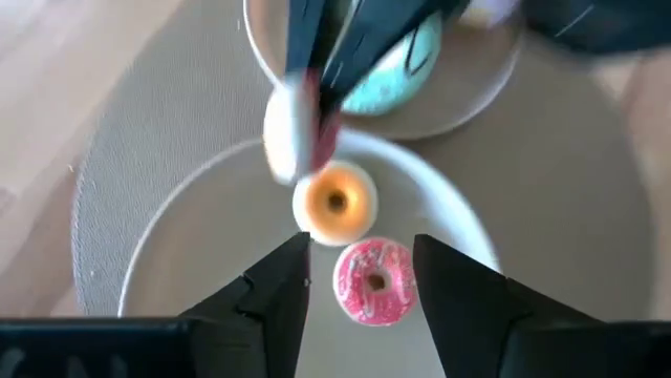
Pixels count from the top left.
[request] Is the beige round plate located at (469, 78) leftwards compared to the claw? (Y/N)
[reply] N
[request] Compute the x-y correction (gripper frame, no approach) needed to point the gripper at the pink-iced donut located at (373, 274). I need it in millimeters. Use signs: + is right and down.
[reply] [10, 56]
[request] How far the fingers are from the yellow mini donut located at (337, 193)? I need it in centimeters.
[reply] 9.5
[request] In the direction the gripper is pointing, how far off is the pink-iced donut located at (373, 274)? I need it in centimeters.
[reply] 7.1
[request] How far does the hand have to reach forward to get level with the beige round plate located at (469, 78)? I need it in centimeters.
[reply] 16.1
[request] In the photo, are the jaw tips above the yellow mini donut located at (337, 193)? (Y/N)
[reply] N
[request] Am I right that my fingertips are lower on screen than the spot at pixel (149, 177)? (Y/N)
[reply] Y
